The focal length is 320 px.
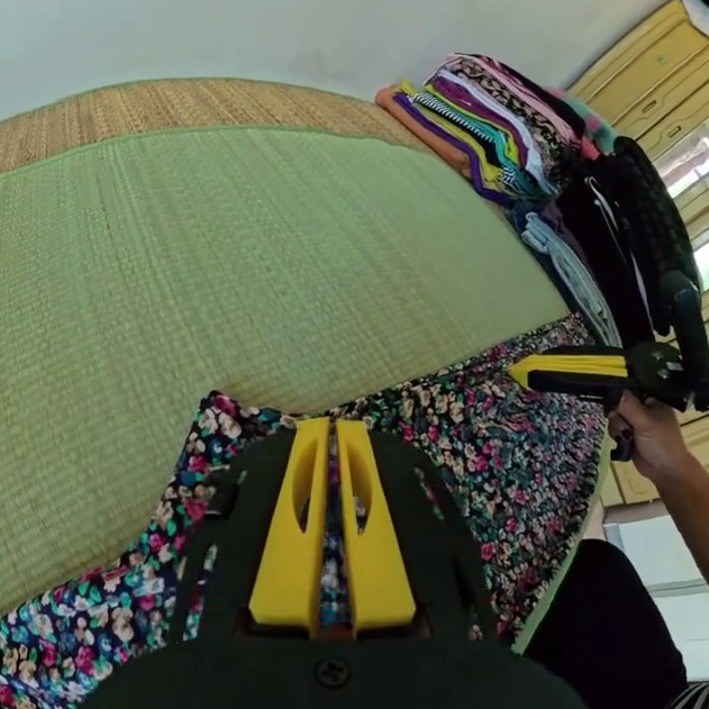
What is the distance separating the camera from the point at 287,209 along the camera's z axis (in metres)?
0.29

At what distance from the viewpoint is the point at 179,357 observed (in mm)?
180

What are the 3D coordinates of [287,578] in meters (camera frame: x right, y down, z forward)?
(-0.015, 0.049, 0.058)

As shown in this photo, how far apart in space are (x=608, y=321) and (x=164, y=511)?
72.1cm

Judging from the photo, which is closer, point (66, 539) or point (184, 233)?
point (66, 539)

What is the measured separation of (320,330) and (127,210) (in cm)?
19.5

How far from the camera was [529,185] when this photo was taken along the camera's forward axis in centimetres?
57.0

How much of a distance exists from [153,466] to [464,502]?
0.21 m

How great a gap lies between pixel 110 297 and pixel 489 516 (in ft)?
1.03

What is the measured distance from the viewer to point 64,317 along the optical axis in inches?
6.14

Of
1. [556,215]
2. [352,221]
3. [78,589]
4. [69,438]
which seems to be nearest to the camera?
[78,589]

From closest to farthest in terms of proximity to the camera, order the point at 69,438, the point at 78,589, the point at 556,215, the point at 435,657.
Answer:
the point at 435,657
the point at 78,589
the point at 69,438
the point at 556,215

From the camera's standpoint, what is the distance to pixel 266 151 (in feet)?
1.11

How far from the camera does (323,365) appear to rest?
0.735 ft

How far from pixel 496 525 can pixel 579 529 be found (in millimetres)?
119

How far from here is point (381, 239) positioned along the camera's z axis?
0.34 m

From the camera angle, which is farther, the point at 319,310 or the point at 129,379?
the point at 319,310

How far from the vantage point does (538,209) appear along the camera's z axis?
528 millimetres

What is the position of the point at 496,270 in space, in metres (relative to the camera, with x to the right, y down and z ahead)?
(0.205, -0.131, 0.444)

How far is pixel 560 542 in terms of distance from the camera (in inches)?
8.87

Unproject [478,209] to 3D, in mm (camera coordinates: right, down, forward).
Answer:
(221, -271, 540)

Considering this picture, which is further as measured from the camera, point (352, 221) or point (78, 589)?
point (352, 221)

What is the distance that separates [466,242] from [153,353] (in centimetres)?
41.9
